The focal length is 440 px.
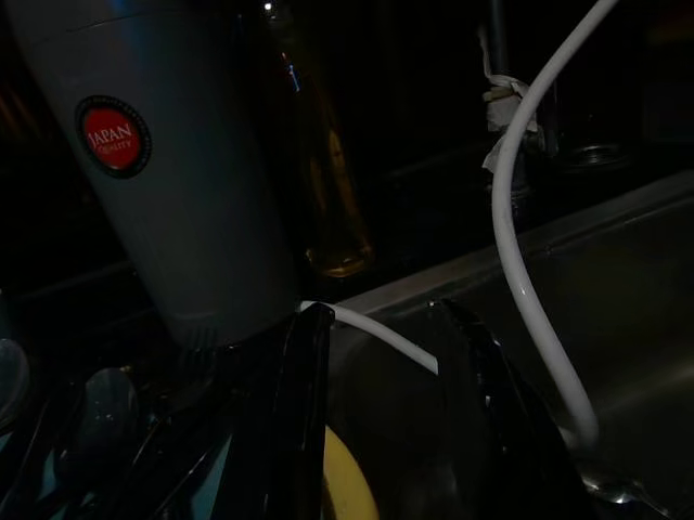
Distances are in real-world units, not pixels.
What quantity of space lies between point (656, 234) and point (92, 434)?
18.69 inches

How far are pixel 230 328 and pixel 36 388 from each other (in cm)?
11.5

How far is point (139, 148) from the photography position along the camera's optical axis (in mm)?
258

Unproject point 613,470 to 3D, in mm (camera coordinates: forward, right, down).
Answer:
(383, 240, 190)

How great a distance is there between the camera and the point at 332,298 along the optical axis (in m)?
0.369

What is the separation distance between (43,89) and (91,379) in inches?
6.75

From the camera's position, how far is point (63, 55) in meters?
0.242

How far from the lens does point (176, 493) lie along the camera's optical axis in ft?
0.572

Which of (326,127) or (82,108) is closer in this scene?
(82,108)

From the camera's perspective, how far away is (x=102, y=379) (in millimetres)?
240

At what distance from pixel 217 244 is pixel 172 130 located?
3.00 inches

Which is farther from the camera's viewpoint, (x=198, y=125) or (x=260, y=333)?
(x=260, y=333)

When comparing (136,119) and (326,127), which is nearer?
(136,119)

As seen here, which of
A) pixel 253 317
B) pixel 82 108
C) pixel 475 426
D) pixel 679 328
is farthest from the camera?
pixel 679 328

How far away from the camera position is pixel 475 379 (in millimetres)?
77

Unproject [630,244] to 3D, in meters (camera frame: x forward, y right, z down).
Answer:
(0.408, 0.271, -0.012)

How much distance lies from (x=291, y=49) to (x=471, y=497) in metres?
0.310

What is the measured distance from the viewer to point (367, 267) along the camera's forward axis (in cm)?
38.7

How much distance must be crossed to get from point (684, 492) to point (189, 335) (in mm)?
417

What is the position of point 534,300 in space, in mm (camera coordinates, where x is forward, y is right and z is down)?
(223, 98, 22)

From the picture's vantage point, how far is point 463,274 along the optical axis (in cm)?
38.1

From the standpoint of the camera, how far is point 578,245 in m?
0.396

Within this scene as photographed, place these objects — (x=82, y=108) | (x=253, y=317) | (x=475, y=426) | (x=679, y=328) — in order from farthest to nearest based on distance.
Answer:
(x=679, y=328), (x=253, y=317), (x=82, y=108), (x=475, y=426)
